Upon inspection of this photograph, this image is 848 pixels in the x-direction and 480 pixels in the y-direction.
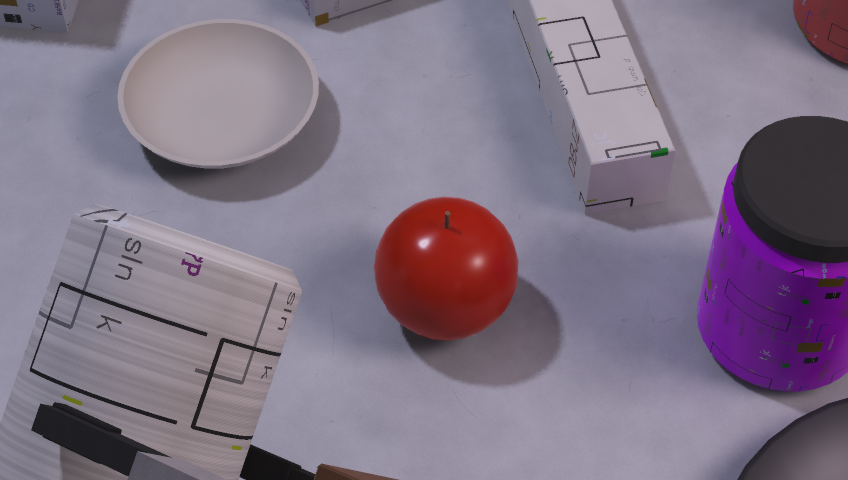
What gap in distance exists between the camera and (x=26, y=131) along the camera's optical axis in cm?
88.4

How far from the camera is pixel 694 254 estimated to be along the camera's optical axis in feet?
2.738

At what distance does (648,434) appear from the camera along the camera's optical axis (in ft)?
2.523

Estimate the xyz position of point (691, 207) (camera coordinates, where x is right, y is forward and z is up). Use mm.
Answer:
(138, 854, 17)

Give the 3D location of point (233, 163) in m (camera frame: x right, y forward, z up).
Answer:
(-0.097, 0.841, 0.039)

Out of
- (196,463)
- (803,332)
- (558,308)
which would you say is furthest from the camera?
(558,308)

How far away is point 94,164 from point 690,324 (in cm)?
32.1

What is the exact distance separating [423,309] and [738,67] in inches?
10.44

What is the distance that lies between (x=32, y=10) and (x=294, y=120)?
16.8 centimetres

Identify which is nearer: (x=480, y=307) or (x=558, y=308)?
(x=480, y=307)

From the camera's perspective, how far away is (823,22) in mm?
902

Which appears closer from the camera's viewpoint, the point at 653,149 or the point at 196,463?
the point at 196,463

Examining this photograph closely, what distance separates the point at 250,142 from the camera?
87.5 cm

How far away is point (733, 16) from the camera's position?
0.940 m

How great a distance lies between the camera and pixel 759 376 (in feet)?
2.536

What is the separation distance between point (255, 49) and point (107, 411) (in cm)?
39.7

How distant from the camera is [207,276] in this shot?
0.548 metres

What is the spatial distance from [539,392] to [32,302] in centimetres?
25.3

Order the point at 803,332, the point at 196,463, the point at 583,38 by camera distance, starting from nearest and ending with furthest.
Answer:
the point at 196,463 < the point at 803,332 < the point at 583,38

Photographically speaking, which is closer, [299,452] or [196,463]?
[196,463]

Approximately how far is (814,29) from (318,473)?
54.7 centimetres

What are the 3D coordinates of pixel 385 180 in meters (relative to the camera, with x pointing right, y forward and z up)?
(-0.020, 0.864, 0.031)

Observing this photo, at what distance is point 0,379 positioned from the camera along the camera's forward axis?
787 millimetres
